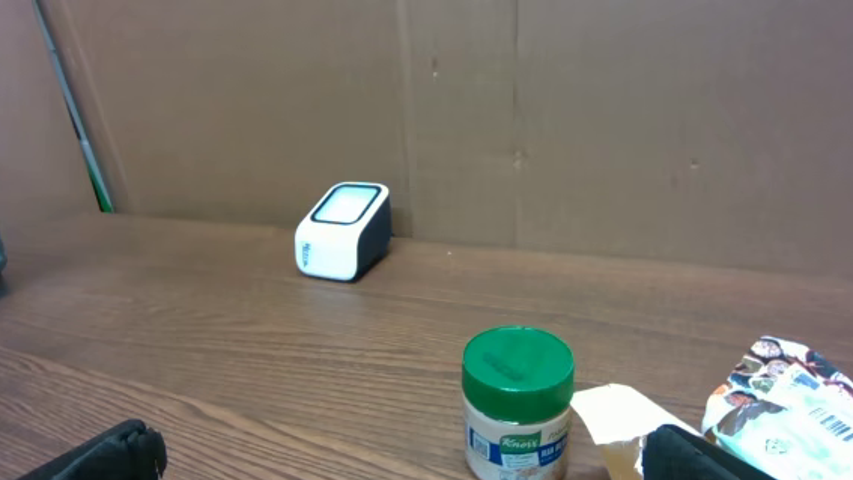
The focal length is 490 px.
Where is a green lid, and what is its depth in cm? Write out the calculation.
Location: (518, 360)
Edges: (464, 372), (572, 377)
Size in the image = √((572 − 464)² + (377 − 372)²) = 108 px
Physical size ≈ 6.0 cm
Distance = focal length × physical size / size in the image = 490 × 6.0 / 108 = 27.2 cm
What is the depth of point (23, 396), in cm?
42.6
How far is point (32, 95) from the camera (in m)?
0.903
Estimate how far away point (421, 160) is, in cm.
64.6
